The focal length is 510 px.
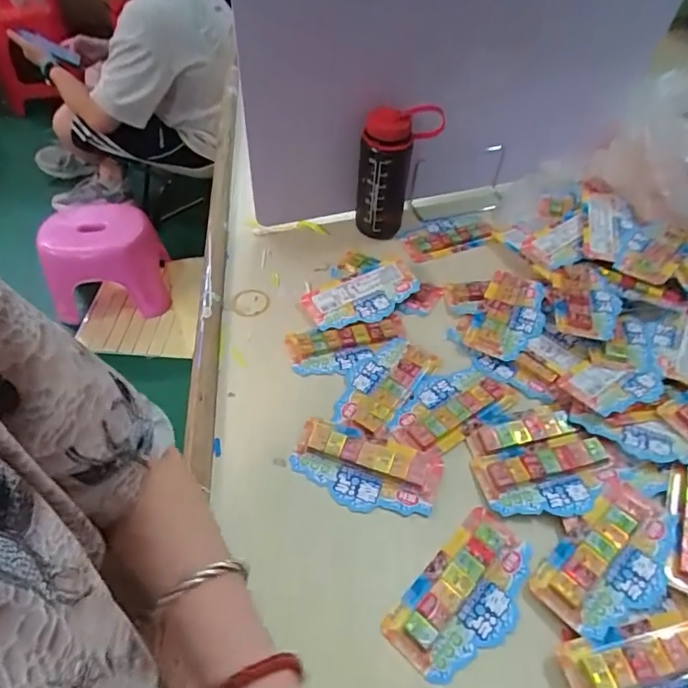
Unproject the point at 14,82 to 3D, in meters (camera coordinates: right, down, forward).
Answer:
(-1.454, -1.154, 2.243)

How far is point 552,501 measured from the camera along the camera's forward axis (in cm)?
47.9

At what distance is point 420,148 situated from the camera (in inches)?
27.82

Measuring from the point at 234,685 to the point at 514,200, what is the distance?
0.730 metres

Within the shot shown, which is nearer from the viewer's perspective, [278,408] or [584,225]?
[278,408]

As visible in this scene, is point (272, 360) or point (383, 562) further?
point (272, 360)

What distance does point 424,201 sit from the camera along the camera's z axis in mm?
795

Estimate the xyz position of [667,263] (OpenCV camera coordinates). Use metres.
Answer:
(0.406, -0.101, 0.639)

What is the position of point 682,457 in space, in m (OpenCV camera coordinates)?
(0.327, 0.109, 0.491)

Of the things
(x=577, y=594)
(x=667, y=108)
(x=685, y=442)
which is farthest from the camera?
(x=667, y=108)

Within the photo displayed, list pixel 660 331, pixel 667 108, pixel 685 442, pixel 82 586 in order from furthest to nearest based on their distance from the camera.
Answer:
pixel 667 108 → pixel 660 331 → pixel 685 442 → pixel 82 586

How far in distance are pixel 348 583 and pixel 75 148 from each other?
60.63 inches

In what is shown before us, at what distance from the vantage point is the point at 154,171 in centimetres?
163.6

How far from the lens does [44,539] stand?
0.220 meters

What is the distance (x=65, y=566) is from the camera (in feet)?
0.744

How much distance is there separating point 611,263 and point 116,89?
1.235 metres

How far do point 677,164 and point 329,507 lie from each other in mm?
653

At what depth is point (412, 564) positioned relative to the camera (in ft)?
1.713

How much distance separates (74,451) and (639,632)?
443 mm

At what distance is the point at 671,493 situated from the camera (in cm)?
47.7

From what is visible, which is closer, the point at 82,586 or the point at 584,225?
the point at 82,586

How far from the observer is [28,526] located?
215 millimetres

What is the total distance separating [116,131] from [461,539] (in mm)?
1525
